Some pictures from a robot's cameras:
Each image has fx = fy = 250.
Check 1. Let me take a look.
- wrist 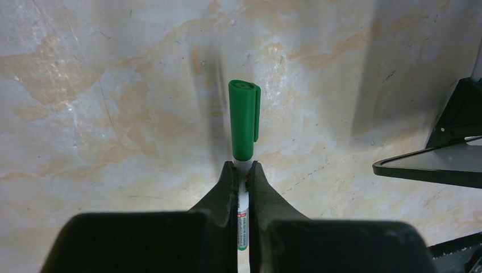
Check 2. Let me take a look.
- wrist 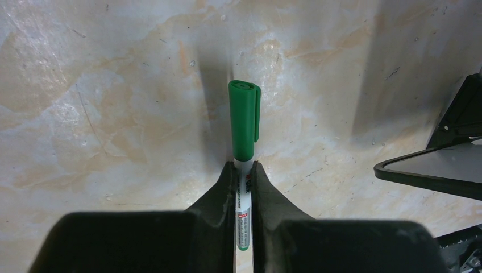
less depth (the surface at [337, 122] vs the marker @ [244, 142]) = The marker @ [244, 142]
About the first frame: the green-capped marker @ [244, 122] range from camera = 4.4 inches
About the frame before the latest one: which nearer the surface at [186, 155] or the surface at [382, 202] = The surface at [186, 155]
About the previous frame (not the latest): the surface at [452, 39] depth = 6.3 inches
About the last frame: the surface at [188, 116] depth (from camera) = 5.0 inches
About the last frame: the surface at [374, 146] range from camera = 7.2 inches
